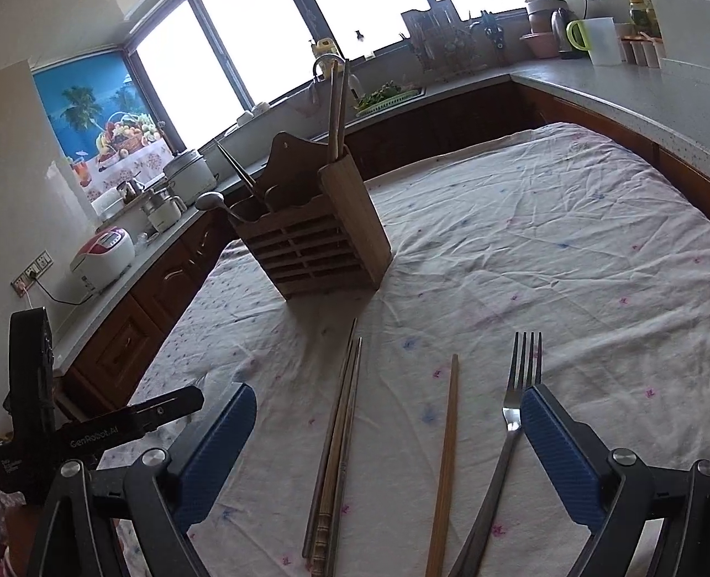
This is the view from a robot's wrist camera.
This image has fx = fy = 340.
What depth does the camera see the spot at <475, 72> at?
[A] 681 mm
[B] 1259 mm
B
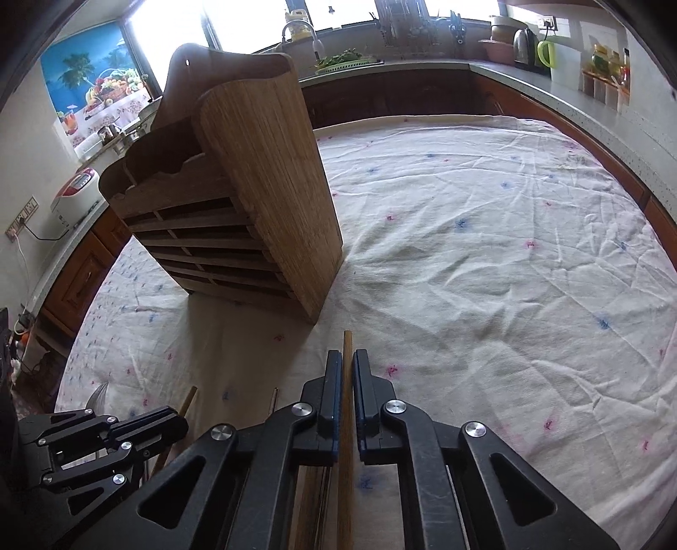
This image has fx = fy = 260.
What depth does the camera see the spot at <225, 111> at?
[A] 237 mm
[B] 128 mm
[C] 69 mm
C
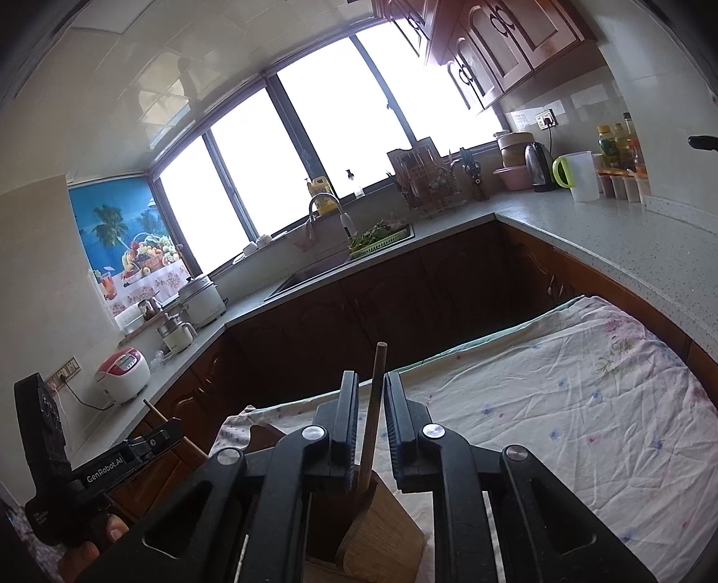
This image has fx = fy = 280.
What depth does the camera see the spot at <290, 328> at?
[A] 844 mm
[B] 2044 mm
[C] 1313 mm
C
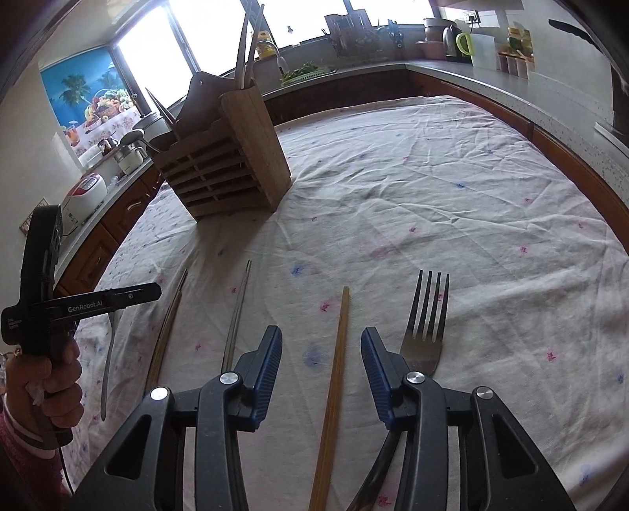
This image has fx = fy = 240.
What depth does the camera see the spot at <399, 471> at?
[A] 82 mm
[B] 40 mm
A
